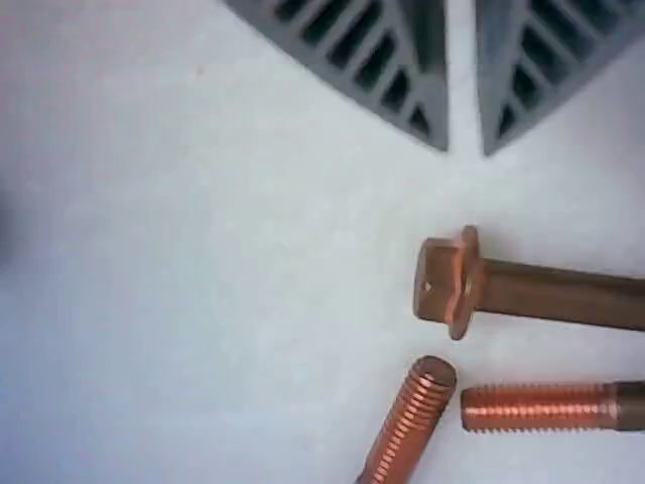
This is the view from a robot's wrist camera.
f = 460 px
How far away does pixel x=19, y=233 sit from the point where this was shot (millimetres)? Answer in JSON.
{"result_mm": 181}
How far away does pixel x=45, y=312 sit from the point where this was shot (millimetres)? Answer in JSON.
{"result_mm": 174}
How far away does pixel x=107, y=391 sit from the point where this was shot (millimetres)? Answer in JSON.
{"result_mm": 167}
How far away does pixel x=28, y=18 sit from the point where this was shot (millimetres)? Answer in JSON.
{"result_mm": 214}
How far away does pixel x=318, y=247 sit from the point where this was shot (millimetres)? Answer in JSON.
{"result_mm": 187}
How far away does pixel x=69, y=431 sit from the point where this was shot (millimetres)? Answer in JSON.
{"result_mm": 162}
